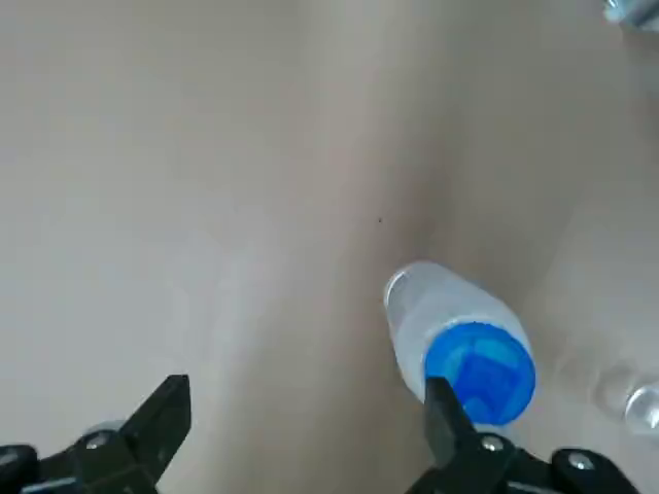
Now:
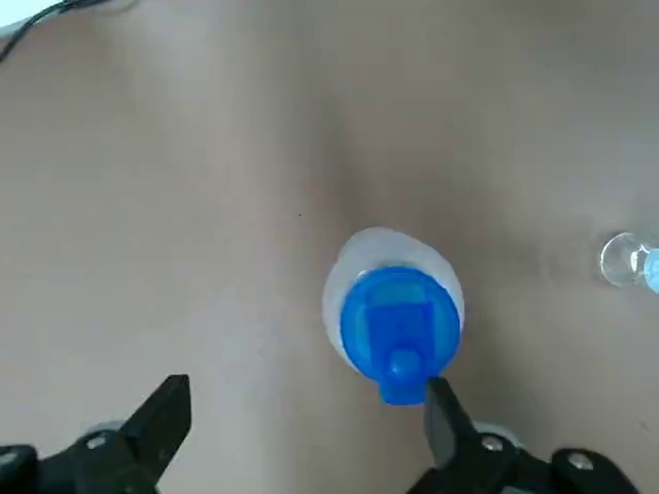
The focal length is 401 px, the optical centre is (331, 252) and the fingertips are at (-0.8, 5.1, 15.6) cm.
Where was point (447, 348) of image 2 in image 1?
[515, 410]
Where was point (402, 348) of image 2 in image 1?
[478, 396]
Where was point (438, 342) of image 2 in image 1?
[510, 403]
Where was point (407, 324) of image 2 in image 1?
[492, 379]
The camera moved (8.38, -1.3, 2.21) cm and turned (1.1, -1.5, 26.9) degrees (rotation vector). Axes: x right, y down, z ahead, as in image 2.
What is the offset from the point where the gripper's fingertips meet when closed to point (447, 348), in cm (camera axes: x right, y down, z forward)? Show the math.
In image 1: (515, 410)
Lens distortion: small
With the camera's turn undone = (515, 410) rotated by (-1.1, 1.5, -26.9) degrees = (583, 316)
Disparity in x = 583 − 447 = 136 px
Pixels from centre = 583 − 331 = 252 px
Depth = (focal length × move right − pixels from centre × move ahead) ÷ disparity = (401 × 8.38 − 252 × 2.21) ÷ 136 = (3360.38 − 556.92) ÷ 136 = 2803.46 ÷ 136 = 20.6 cm
Right of the camera = (x − centre x) × depth ÷ focal length = (447 − 331) × 20.6 ÷ 401 = 6.0 cm
Down from the camera = (y − centre y) × depth ÷ focal length = (348 − 252) × 20.6 ÷ 401 = 4.9 cm
Offset = (right, down, depth) − fingertips = (6.0, 4.9, 20.6) − (-0.8, 5.1, 15.6) = (6.8, -0.2, 5.0) cm
If I closed now, would that point be between the fingertips? no
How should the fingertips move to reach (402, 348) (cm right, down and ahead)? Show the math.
In image 1: (478, 396)
Lens distortion: small
With the camera's turn undone = (478, 396) rotated by (-1.1, 1.5, -26.9) degrees = (543, 320)
Disparity in x = 543 − 402 = 141 px
Pixels from centre = 543 − 331 = 212 px
Depth = (focal length × move right − pixels from centre × move ahead) ÷ disparity = (401 × 8.38 − 212 × 2.21) ÷ 141 = (3360.38 − 468.52) ÷ 141 = 2891.86 ÷ 141 = 20.5 cm
Right of the camera = (x − centre x) × depth ÷ focal length = (402 − 331) × 20.5 ÷ 401 = 3.6 cm
Down from the camera = (y − centre y) × depth ÷ focal length = (348 − 252) × 20.5 ÷ 401 = 4.9 cm
Offset = (right, down, depth) − fingertips = (3.6, 4.9, 20.5) − (-0.8, 5.1, 15.6) = (4.4, -0.2, 4.9) cm
If I closed now, would that point be between the fingertips? no
